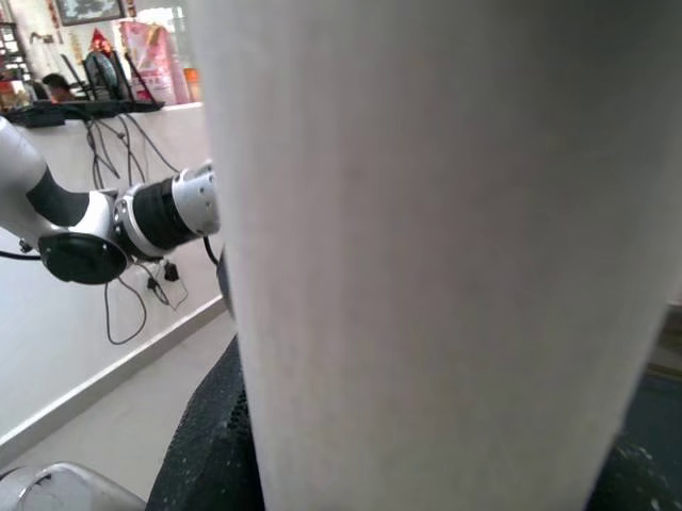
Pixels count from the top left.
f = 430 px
how far away is the leg at (426, 267) from the camera in this shot
In cm, please. Leave out the unit. 4.8
how far away is the spot at (453, 240) from the camera in this shot
In cm, please. Leave out the unit. 4.7
how far away is the spot at (347, 290) from the camera in this shot
In cm, please. Leave out the unit. 5.1
how far away is the spot at (342, 32) from the camera in this shot
In cm, please. Leave out the unit. 4.3
how far away is the spot at (579, 26) from the camera in this shot
In cm, please. Leave out the unit. 4.1
